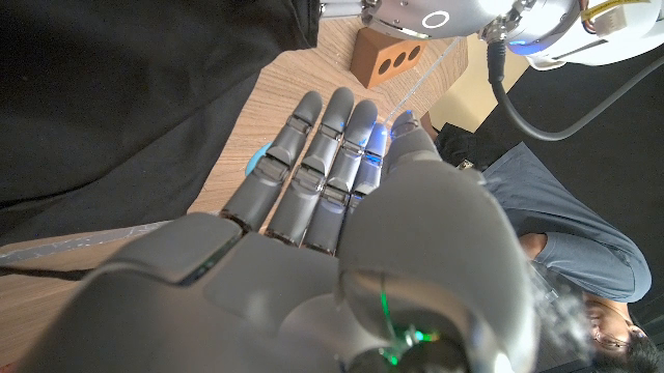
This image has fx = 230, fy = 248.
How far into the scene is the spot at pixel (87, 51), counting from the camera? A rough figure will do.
13 centimetres.
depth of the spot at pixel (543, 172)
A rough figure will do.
94 centimetres.
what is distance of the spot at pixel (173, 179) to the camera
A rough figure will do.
23 centimetres.
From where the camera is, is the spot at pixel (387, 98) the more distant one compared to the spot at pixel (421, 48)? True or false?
True.
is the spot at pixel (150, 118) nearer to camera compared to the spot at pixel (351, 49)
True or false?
True.
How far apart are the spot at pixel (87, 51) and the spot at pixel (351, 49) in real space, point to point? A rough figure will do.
24 centimetres.
